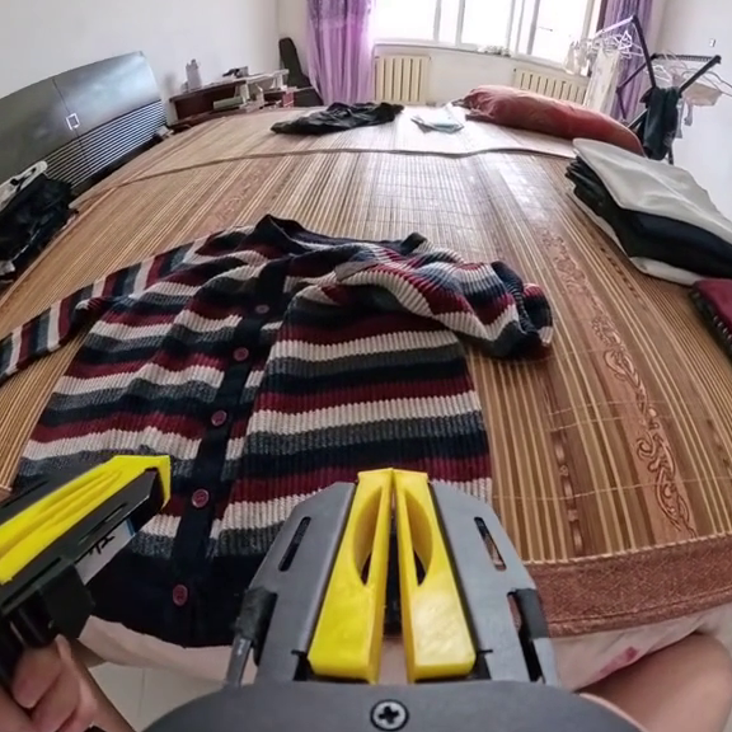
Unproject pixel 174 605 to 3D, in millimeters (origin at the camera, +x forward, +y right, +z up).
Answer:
(240, -174, -198)

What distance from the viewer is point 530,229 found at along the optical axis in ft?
1.992

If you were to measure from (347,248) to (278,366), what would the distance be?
0.215 meters

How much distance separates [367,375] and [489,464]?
158 mm

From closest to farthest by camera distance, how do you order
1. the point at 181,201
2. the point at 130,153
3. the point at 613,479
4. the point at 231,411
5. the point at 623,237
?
the point at 613,479 → the point at 231,411 → the point at 623,237 → the point at 181,201 → the point at 130,153

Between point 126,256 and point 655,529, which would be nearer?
point 655,529

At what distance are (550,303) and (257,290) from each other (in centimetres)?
41.1

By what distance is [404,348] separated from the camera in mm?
405

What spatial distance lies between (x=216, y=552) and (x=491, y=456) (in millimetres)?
276

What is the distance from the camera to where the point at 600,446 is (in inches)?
12.16

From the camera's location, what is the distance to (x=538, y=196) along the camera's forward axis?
709mm

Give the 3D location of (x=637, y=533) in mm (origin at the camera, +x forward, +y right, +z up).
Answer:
(238, 246, -142)

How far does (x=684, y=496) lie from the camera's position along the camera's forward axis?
0.243m

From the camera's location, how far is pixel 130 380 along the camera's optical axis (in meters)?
0.414

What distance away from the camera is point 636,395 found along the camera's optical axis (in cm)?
33.4

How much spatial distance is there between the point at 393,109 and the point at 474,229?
1.210 metres

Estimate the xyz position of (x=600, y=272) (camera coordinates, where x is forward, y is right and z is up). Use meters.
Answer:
(0.499, 0.374, 0.166)

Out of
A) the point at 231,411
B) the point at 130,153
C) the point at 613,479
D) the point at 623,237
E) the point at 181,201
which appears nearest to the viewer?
the point at 613,479

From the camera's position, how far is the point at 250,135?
130.3 centimetres

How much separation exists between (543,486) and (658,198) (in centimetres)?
62.5

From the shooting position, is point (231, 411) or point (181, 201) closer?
point (231, 411)

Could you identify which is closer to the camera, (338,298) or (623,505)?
(623,505)

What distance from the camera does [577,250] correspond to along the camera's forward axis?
547 millimetres
